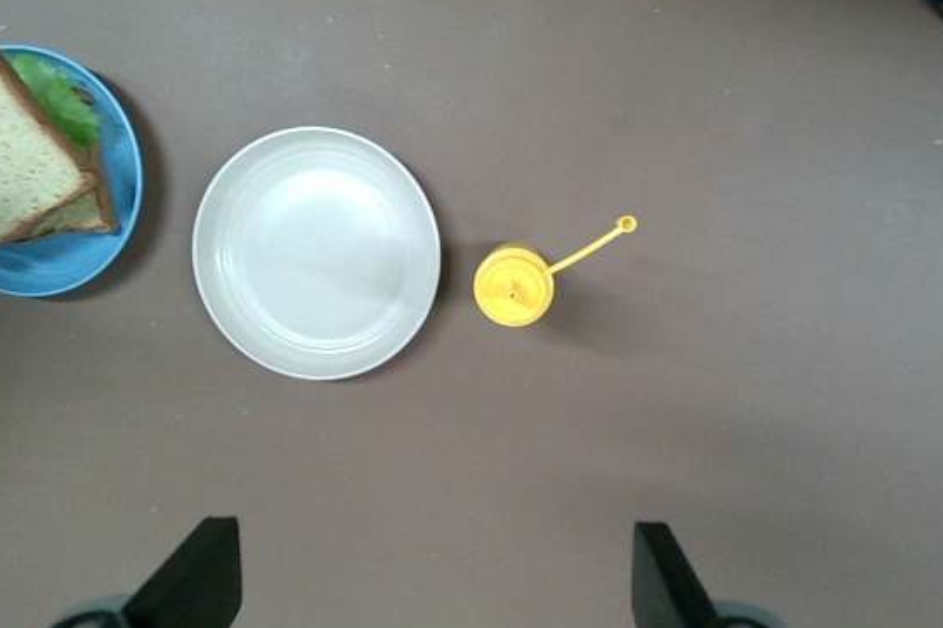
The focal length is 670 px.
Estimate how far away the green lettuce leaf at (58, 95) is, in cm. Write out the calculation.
Actual span ≈ 8.5 cm
Edge pixels: (27, 54), (95, 144)
Span in the image = √((95 - 27)² + (144 - 54)²) = 113 px
Distance = focal length · actual span / span in the image = 670 · 8.5 / 113 = 50.4 cm
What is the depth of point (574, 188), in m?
0.533
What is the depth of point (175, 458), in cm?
58.0
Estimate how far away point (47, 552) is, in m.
0.598
